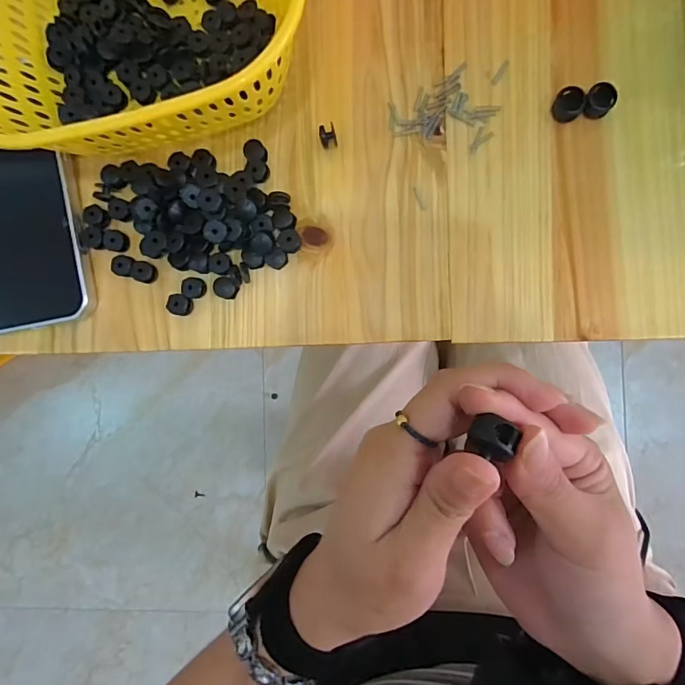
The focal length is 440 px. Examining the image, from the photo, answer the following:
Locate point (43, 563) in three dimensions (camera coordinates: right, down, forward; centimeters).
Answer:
(-73.8, 54.8, 111.4)

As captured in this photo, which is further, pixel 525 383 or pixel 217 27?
pixel 217 27

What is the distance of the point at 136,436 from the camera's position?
108.6cm

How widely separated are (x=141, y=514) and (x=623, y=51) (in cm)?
120.9

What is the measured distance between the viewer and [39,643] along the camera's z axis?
1.119m

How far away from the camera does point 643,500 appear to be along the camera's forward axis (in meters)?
0.941

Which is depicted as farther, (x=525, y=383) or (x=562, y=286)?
(x=562, y=286)

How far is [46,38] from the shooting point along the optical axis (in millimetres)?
278

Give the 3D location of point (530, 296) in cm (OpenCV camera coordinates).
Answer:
(11.5, -2.8, 26.0)

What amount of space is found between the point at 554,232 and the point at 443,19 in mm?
149

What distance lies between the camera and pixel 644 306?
0.821 feet

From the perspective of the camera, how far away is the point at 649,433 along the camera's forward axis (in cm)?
93.5

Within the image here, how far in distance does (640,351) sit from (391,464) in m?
1.025

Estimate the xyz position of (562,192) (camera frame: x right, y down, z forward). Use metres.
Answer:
(0.134, -0.091, 0.259)

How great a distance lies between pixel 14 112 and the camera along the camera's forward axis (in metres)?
0.256

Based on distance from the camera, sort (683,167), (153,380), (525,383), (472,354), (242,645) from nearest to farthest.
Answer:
1. (525,383)
2. (242,645)
3. (683,167)
4. (472,354)
5. (153,380)

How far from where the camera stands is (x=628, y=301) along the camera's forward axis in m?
0.251

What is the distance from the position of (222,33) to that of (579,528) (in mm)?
325

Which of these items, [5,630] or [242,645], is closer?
[242,645]

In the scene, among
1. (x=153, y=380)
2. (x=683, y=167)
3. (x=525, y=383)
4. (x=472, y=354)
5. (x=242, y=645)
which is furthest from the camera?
(x=153, y=380)

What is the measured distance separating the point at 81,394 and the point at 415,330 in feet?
3.622

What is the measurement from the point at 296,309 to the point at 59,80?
0.677ft

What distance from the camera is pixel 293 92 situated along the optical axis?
281mm
